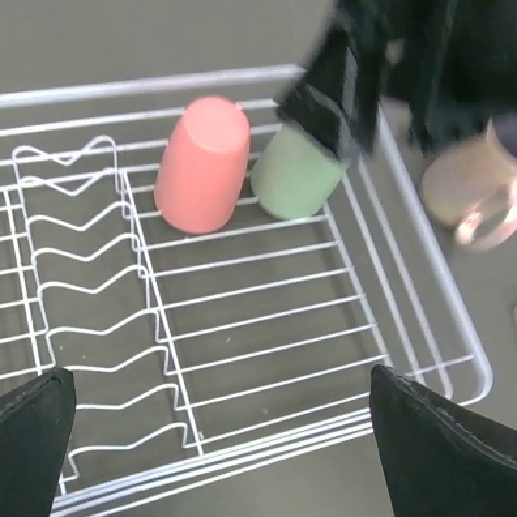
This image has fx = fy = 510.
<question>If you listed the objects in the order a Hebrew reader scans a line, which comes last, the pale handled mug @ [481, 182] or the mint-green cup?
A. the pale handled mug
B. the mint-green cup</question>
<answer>B</answer>
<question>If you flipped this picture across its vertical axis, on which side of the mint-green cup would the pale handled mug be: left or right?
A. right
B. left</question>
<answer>B</answer>
